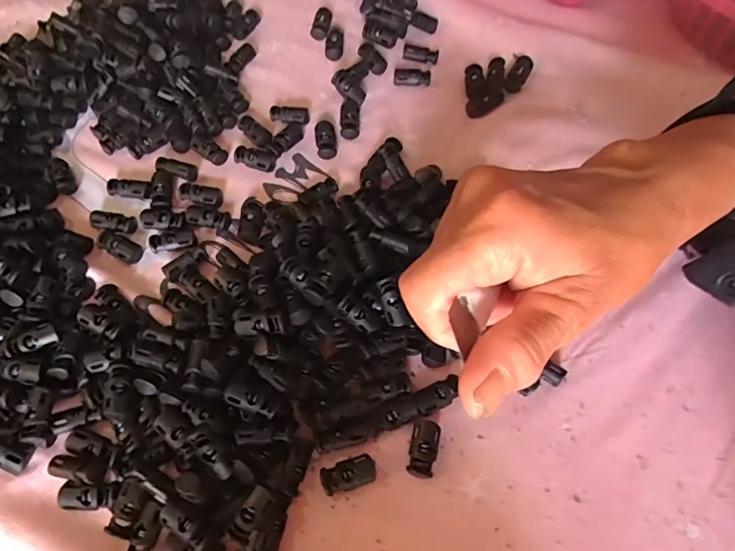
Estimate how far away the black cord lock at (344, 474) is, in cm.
24.8
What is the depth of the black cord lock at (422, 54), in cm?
38.3
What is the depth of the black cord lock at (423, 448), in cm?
25.2
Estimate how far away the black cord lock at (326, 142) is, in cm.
34.5
